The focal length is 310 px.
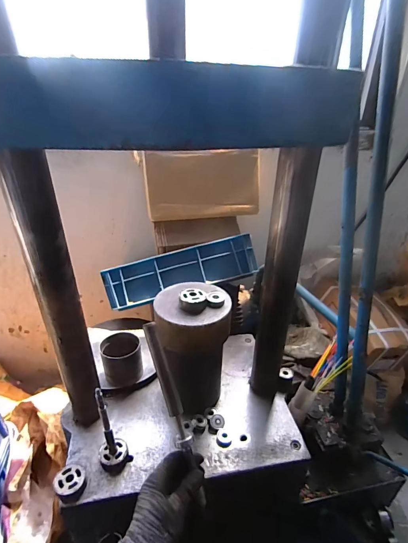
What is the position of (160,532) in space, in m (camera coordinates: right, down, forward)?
(-0.054, 0.328, 0.376)

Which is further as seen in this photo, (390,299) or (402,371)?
(390,299)

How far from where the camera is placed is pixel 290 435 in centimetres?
61.2

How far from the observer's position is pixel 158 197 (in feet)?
2.742

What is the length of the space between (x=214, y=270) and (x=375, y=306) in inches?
25.60

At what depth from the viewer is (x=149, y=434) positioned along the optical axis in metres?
0.616

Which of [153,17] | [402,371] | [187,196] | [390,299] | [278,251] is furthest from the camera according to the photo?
[390,299]

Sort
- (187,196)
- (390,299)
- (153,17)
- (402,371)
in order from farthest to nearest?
(390,299)
(402,371)
(187,196)
(153,17)

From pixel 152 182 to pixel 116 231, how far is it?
0.993 ft

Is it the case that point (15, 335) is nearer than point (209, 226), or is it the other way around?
point (209, 226)

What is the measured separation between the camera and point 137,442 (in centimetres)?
59.9

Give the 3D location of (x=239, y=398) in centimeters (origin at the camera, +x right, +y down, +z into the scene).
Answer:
(8.1, 28.7, 69.1)

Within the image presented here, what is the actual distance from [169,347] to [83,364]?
0.163 metres

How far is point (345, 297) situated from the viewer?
0.652 meters

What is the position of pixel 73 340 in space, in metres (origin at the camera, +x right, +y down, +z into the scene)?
(-0.228, 0.121, 0.546)

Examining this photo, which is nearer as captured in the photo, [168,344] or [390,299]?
[168,344]

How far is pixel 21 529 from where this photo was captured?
2.597ft

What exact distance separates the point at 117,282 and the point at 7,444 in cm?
56.5

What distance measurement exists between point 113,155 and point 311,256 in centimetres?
79.7

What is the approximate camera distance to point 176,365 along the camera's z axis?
0.592 m

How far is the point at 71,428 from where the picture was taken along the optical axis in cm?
62.6

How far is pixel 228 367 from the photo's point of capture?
77.8 cm

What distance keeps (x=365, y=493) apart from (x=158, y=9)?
0.977 m
